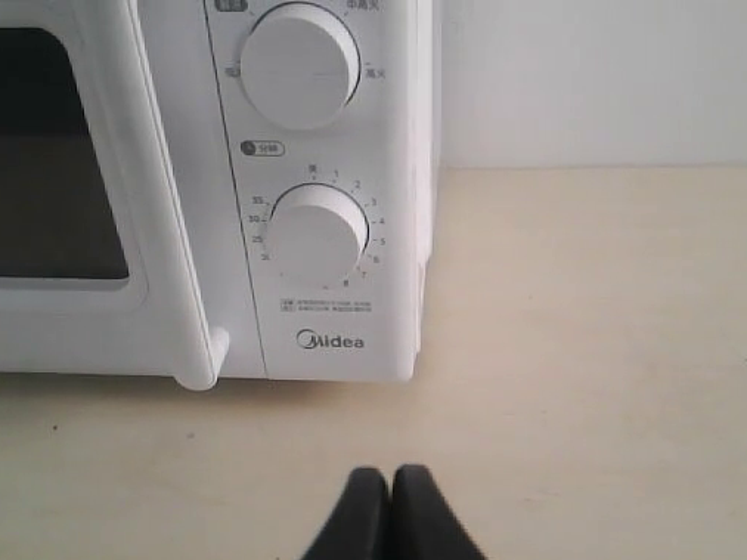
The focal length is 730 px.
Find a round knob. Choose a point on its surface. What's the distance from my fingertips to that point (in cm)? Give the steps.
Where the fingertips would meet: pixel (391, 517), depth: about 12.0 cm
Round knob: pixel (300, 59), depth: about 28.1 cm
Ahead = object depth - fingertip depth = 28.1 - 12.0 = 16.1 cm
Right of the fingertips: about -3.6 cm
Down from the fingertips: about -13.3 cm
Total distance = sqrt(ahead^2 + right^2 + down^2) = sqrt(16.1^2 + (-3.6)^2 + (-13.3)^2) = 21.2 cm
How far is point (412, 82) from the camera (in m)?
0.307
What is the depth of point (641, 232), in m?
0.552
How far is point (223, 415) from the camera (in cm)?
39.9
